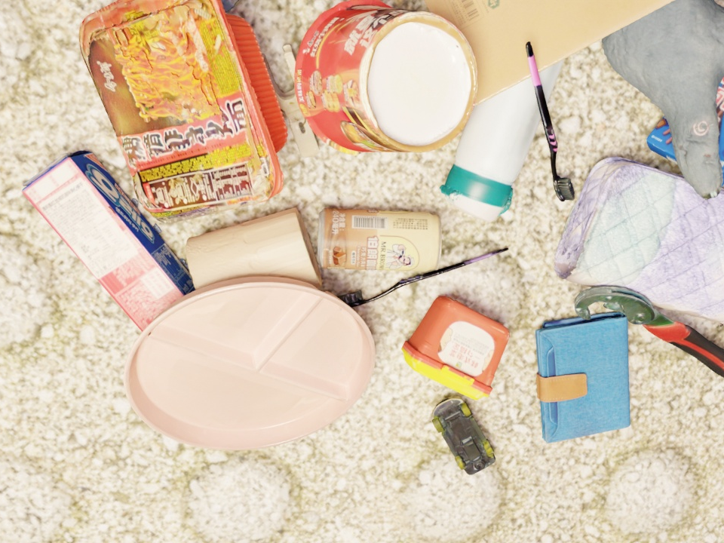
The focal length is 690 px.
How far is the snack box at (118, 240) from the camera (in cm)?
64.7
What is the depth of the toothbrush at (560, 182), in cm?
63.7
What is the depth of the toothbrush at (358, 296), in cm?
70.7
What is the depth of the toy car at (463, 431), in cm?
74.4
